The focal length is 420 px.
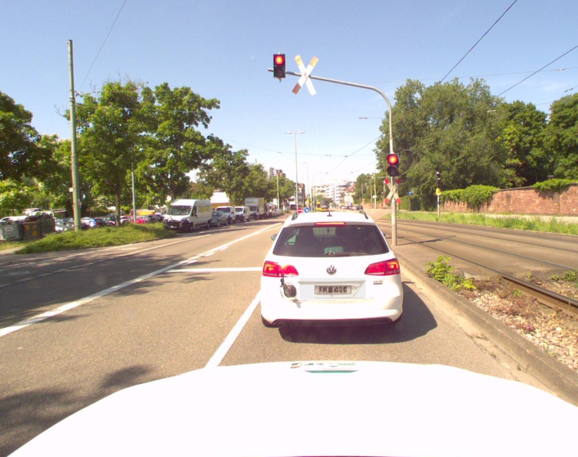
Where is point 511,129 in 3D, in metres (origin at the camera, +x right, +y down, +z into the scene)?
(39.56, -17.41, 69.90)

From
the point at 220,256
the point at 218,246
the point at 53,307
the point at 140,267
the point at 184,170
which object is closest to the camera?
the point at 53,307

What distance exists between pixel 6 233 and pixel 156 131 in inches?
472

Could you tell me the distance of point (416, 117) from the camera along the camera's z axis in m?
53.2

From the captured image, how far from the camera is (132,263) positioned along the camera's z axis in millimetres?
12694

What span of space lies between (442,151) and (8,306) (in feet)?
168

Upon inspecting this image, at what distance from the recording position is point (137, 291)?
8086 millimetres

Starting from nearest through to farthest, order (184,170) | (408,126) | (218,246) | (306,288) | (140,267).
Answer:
(306,288) < (140,267) < (218,246) < (184,170) < (408,126)

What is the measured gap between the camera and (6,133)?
910 inches

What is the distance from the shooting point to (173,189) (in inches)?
1434

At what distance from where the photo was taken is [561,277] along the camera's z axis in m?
7.52

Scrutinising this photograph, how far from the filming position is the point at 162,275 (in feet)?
31.9

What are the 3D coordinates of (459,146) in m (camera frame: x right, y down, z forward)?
(20.90, -9.93, 48.68)

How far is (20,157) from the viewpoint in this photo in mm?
27235

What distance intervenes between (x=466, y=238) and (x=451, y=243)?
6.34ft

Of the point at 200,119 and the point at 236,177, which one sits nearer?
the point at 200,119

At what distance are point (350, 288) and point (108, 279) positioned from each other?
7.15m

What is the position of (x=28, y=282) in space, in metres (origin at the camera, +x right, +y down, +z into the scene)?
(-6.08, 1.21, 10.38)

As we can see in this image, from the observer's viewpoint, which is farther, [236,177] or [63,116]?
[236,177]

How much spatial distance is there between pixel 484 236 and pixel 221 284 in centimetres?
1121

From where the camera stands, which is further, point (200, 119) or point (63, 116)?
point (200, 119)

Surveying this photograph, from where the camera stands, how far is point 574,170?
72549 millimetres

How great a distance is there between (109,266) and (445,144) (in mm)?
44044
